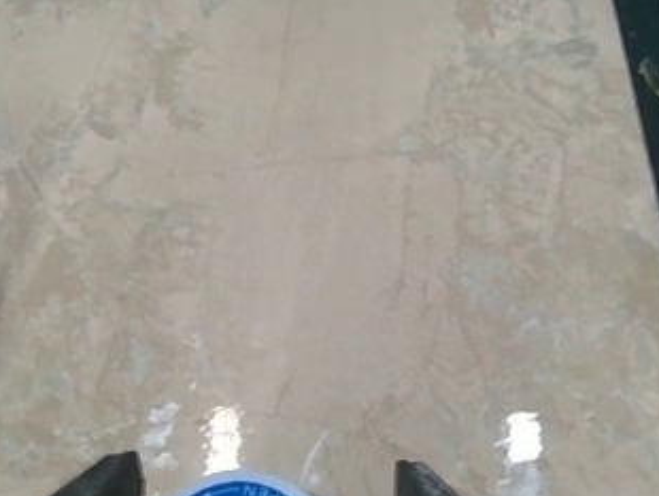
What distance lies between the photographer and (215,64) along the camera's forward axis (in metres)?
0.453

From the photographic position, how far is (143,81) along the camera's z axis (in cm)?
44.6

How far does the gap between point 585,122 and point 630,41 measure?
0.070 metres

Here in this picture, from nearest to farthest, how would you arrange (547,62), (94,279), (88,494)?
(88,494)
(94,279)
(547,62)

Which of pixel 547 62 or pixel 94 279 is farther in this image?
pixel 547 62

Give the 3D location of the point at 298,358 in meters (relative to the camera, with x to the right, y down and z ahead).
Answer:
(-0.013, 0.048, 0.354)

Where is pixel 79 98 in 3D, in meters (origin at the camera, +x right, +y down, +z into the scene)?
(-0.130, -0.077, 0.439)

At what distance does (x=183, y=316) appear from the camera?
36.6cm

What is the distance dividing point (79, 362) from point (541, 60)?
28.4 centimetres

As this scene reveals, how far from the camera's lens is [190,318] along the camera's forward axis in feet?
1.200

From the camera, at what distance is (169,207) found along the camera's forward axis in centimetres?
40.0

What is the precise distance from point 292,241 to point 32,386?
13.2 cm

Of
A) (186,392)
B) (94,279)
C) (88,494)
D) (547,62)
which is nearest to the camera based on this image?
(88,494)

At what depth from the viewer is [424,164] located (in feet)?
1.359

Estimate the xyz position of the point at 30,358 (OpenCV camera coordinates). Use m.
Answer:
(-0.130, 0.048, 0.354)

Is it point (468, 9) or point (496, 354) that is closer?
point (496, 354)

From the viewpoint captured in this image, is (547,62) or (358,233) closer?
(358,233)

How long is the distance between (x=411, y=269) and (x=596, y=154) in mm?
116

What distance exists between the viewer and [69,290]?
37.4cm

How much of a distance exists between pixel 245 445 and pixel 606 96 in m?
0.260

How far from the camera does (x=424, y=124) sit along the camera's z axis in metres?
0.429

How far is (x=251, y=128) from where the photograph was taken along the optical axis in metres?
0.427

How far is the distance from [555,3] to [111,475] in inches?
16.72
